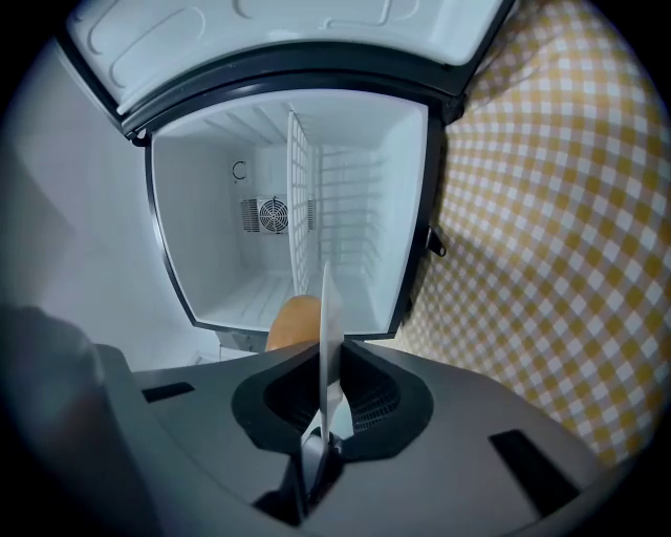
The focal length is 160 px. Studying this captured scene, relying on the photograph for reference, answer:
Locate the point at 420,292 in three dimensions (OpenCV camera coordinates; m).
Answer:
(0.151, 0.049, 0.263)

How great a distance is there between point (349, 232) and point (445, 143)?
29.7 cm

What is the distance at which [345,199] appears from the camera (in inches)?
15.30

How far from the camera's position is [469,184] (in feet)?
0.485

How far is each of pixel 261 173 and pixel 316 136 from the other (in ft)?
0.558

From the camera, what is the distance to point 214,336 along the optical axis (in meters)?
1.521

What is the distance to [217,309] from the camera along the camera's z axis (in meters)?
0.312

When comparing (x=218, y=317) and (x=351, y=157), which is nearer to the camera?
(x=218, y=317)

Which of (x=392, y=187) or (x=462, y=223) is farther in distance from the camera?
(x=392, y=187)

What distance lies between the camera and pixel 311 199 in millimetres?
388

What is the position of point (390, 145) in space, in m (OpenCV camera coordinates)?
(0.101, -0.223, 0.247)

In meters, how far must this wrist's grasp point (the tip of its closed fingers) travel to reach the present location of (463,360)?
0.181

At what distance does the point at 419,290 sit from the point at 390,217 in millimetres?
143

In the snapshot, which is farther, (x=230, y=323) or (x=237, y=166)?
(x=237, y=166)

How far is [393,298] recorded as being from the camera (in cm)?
26.8

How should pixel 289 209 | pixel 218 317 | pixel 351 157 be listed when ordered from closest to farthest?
pixel 289 209 < pixel 218 317 < pixel 351 157

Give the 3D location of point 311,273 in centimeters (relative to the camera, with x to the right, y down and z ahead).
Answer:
(-7.3, 2.6, 46.8)

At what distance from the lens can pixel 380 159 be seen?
0.314 meters

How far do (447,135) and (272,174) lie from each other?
37.3cm

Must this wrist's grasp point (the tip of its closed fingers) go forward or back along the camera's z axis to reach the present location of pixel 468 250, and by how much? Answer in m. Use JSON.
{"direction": "forward", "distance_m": 0.053}

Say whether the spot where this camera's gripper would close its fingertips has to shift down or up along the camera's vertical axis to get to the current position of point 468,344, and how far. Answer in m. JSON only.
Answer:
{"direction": "down", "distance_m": 0.043}

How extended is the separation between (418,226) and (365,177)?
22.8cm

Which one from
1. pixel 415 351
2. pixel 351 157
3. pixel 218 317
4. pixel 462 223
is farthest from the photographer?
pixel 351 157

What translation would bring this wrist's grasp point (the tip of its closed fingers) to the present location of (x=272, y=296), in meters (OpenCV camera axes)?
(-0.156, 0.027, 0.273)

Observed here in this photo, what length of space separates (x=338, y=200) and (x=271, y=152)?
20.8 centimetres

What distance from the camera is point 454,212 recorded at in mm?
180

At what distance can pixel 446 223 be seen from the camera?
7.83 inches
